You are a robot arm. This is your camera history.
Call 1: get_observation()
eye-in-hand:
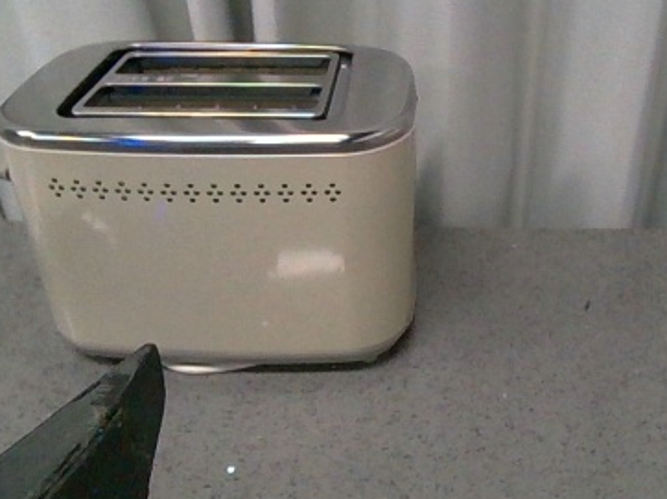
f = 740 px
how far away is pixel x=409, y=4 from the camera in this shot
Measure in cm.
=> About 57.7 cm from the camera.
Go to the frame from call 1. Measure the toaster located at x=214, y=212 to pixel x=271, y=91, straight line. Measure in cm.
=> Approximately 8.9 cm.
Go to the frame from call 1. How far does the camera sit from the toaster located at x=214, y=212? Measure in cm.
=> Roughly 43.0 cm.
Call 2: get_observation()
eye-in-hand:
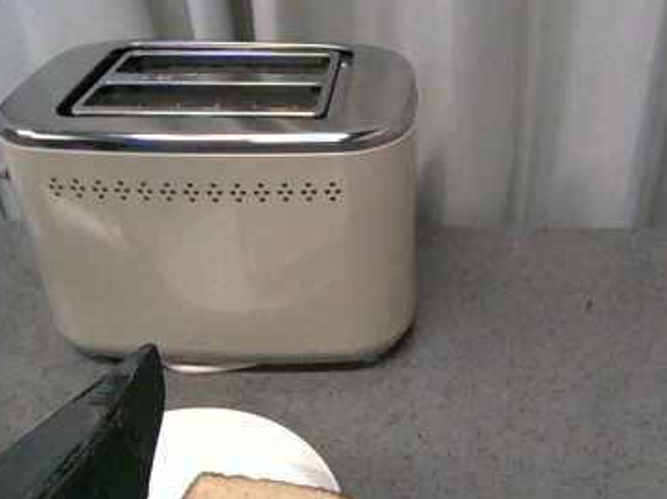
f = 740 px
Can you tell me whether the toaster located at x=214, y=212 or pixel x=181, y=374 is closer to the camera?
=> It looks like the toaster located at x=214, y=212 is nearer.
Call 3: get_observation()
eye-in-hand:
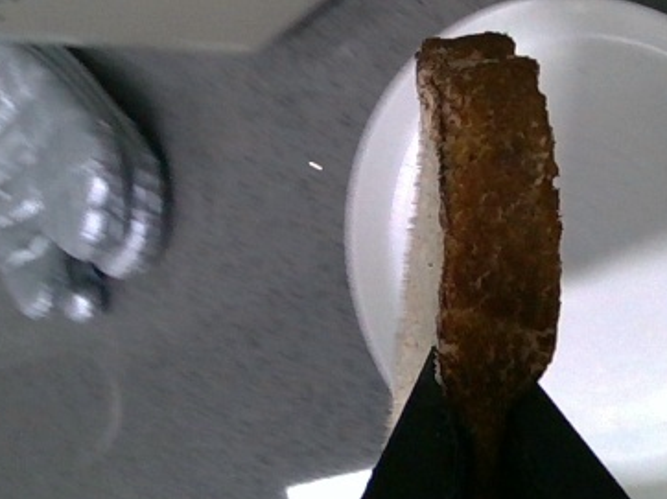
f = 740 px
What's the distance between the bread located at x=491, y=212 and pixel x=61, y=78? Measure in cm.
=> roughly 41.9 cm
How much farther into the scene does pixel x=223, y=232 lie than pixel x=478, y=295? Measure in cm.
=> Pixel x=223, y=232 is 33.2 cm farther back.
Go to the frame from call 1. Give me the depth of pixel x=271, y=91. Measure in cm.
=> Around 46.1 cm.
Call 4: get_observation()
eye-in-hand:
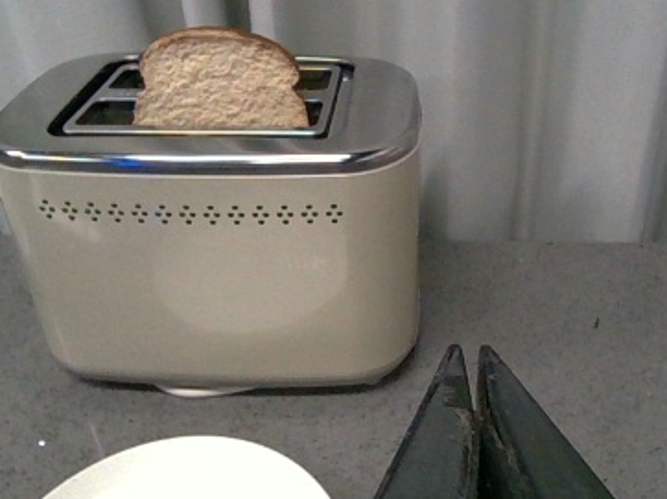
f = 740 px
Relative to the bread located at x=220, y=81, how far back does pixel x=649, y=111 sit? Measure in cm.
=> Pixel x=649, y=111 is 13.1 cm farther back.
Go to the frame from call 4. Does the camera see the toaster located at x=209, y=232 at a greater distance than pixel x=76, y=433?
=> no
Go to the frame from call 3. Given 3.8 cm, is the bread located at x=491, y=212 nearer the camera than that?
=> no
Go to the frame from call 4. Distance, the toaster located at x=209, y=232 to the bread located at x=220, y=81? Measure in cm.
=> Roughly 8.8 cm.
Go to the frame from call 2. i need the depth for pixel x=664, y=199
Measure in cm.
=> Depth: 66.7 cm.
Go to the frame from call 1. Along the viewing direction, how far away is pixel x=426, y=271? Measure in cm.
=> It's about 60.0 cm away.
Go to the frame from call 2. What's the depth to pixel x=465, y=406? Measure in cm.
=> The camera is 47.4 cm from pixel x=465, y=406.
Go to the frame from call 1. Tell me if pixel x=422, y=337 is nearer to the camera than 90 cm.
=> yes
